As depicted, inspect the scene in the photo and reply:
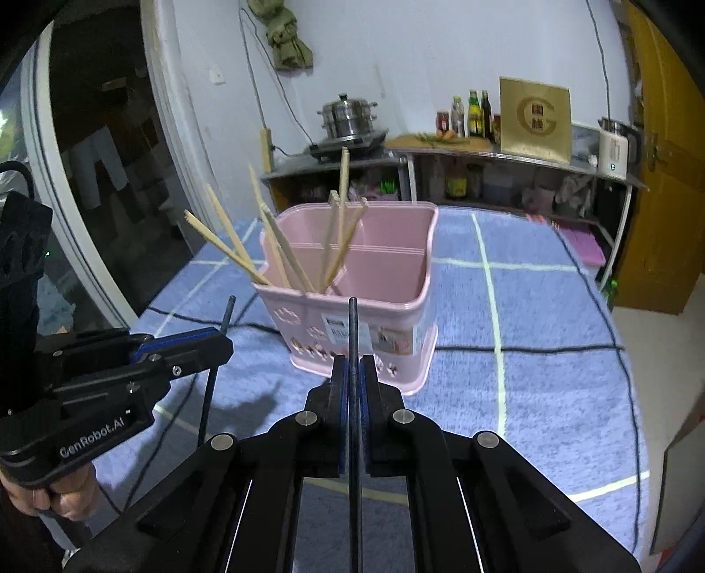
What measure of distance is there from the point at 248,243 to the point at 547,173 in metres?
1.42

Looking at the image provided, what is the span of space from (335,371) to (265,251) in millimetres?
167

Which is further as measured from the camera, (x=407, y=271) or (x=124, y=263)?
(x=124, y=263)

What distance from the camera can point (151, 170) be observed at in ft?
7.27

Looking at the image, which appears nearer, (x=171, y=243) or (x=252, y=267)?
(x=252, y=267)

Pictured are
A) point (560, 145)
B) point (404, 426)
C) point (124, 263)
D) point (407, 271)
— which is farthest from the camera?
point (124, 263)

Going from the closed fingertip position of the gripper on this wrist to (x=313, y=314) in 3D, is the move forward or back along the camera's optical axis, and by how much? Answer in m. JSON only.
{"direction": "forward", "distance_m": 0.084}

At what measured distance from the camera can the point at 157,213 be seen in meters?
2.64

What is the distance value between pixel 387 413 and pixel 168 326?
43.8 centimetres

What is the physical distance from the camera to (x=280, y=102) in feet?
3.97

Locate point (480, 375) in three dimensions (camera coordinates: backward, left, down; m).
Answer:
(-0.229, -0.123, 0.075)

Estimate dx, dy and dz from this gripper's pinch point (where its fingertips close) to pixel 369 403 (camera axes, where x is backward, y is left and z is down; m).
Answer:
(0.045, -0.005, -0.001)

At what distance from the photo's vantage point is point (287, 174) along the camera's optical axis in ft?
3.90

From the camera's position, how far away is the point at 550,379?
0.661 ft

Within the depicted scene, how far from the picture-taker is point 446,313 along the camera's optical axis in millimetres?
301

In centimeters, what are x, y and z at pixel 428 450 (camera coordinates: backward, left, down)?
(-6.2, -2.1, 4.1)

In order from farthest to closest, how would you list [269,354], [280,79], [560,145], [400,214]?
[280,79]
[560,145]
[269,354]
[400,214]

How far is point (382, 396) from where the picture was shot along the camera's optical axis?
0.294ft

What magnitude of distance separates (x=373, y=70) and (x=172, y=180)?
147.2 centimetres

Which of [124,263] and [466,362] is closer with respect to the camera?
[466,362]

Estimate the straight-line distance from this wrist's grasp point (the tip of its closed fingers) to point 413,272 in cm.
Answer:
10.4

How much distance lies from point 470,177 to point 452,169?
0.343 feet

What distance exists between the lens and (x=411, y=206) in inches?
8.65

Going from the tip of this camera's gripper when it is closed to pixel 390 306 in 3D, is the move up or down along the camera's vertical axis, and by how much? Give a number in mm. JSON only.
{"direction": "up", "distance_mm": 30}

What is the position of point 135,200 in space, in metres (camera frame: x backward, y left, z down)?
(-2.412, 2.668, -1.188)

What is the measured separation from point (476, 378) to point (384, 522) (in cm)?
15.2

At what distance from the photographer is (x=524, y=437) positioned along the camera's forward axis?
0.17 metres
